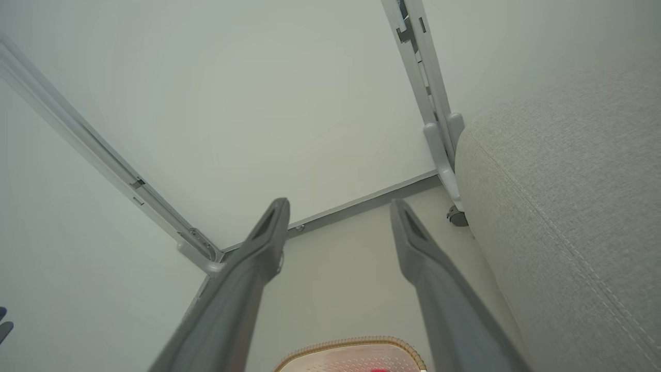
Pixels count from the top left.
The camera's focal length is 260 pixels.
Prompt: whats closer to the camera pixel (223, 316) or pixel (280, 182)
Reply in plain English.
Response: From the camera's viewpoint, the closer of pixel (223, 316) and pixel (280, 182) is pixel (223, 316).

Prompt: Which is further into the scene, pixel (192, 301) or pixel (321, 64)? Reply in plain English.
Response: For pixel (192, 301) versus pixel (321, 64), the deeper object is pixel (192, 301).

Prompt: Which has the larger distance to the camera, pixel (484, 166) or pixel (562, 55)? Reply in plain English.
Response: Comparing how far pixel (484, 166) and pixel (562, 55) are from the camera, the farther is pixel (562, 55).

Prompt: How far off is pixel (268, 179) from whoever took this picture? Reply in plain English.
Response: The range from the camera to pixel (268, 179) is 928 millimetres.

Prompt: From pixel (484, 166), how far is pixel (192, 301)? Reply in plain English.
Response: A straight line from pixel (484, 166) to pixel (192, 301) would be 1025 millimetres long.

